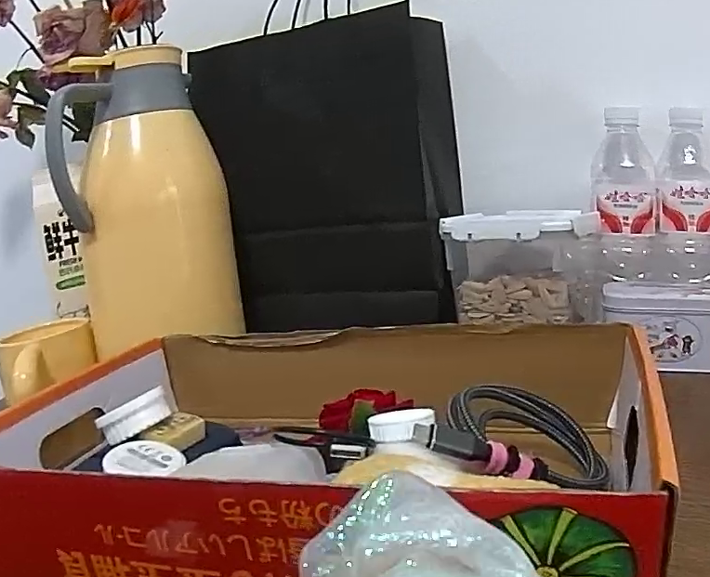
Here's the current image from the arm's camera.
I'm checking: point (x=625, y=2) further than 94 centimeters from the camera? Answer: No
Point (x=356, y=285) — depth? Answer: 63.8 centimeters
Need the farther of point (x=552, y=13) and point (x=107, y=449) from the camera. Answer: Point (x=552, y=13)
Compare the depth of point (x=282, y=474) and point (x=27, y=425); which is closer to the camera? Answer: Point (x=282, y=474)
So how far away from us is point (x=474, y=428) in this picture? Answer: 30.3 centimeters
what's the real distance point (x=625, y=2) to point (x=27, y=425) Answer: 62.1 centimeters
